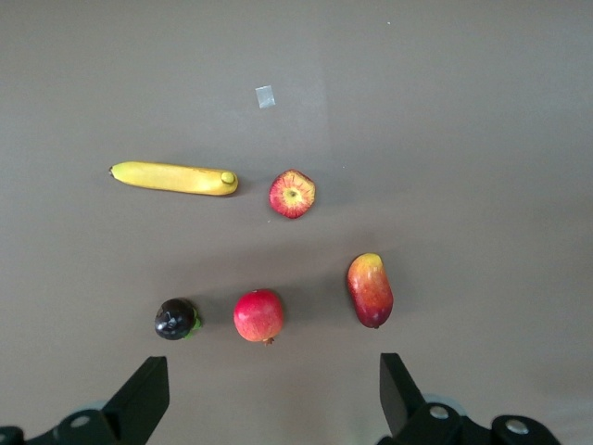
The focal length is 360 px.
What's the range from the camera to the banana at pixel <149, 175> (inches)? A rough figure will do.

20

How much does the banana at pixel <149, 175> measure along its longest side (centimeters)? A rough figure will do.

18

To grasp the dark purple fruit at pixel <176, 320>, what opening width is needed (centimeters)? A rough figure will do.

7

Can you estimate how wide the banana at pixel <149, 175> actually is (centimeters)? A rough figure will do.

4

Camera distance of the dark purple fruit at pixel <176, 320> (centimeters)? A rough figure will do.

54

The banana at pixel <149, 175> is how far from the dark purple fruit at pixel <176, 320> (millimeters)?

219

